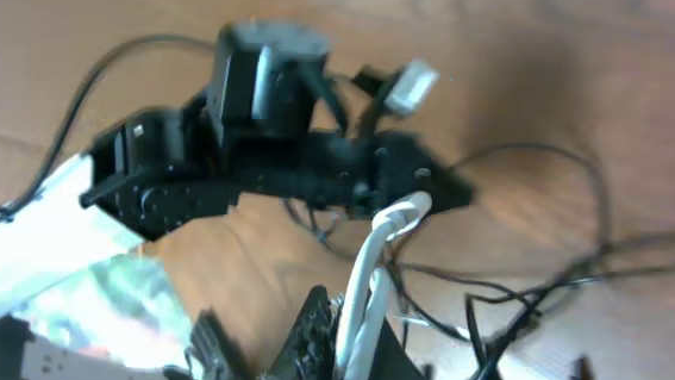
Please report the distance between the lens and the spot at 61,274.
24.8 cm

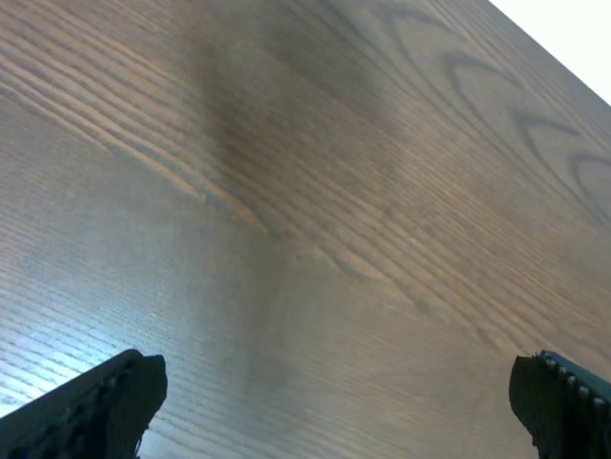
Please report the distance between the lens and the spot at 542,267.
45.0 cm

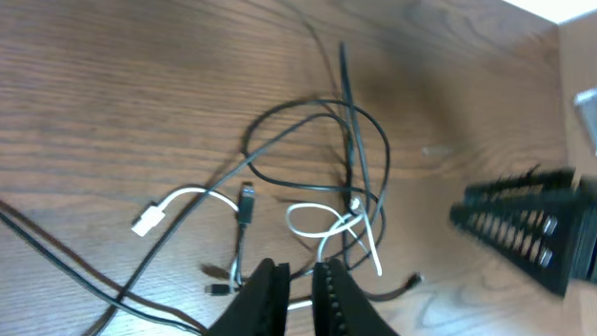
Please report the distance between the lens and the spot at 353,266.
39.7 cm

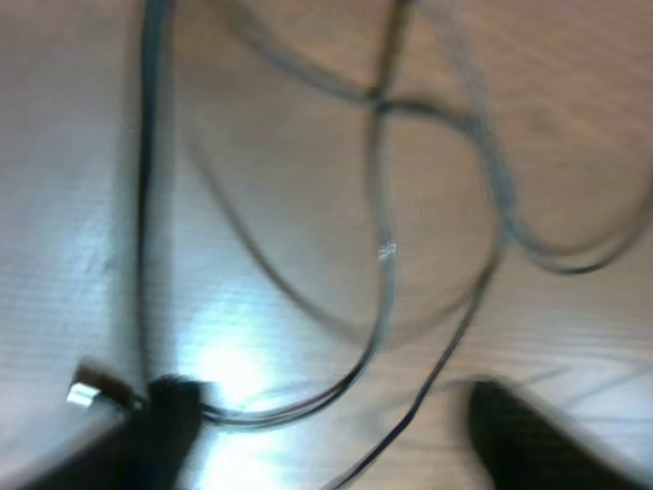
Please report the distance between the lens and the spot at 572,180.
29.7 cm

